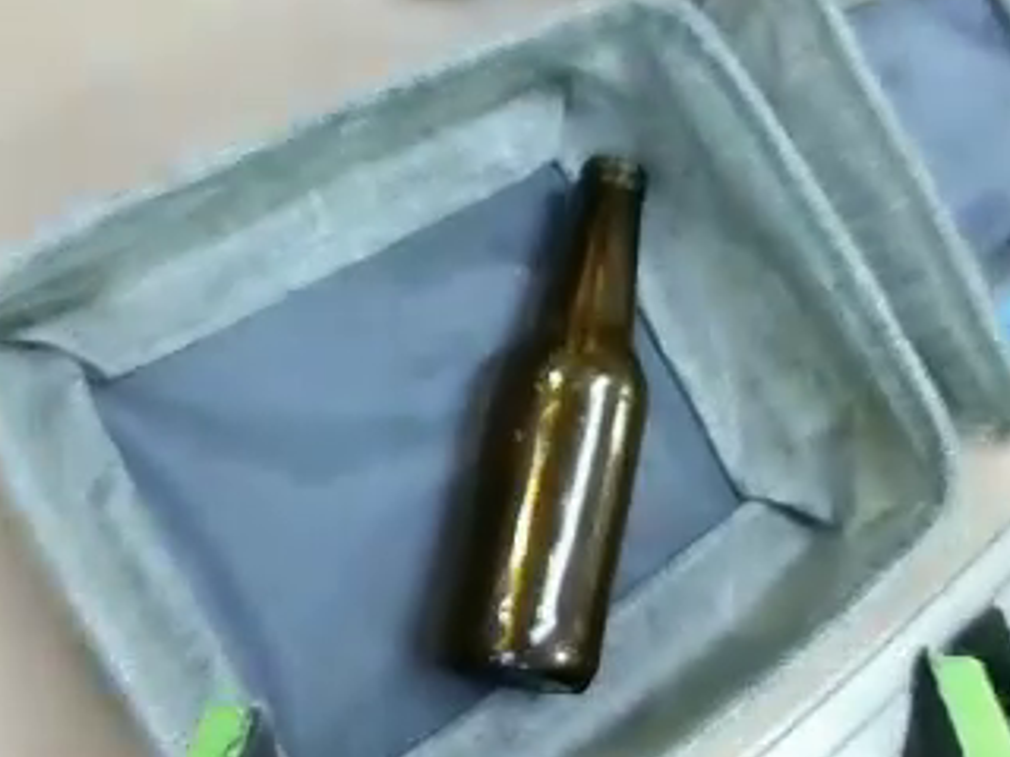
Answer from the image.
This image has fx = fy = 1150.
the brown bottle near (x=560, y=455) physical width (mm): 48
